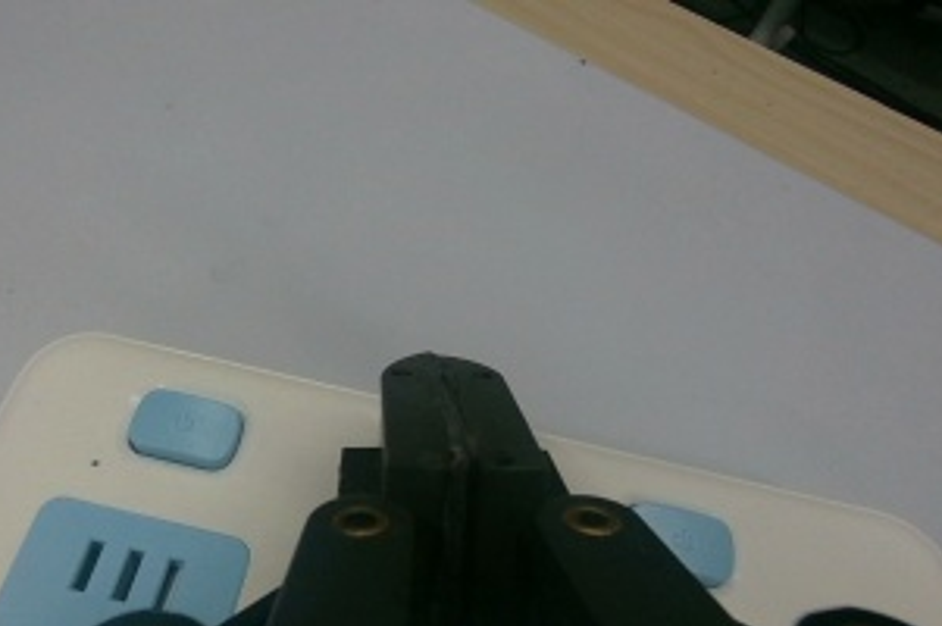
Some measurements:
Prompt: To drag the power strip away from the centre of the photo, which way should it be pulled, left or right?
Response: left

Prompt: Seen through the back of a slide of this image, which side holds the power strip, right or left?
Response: right

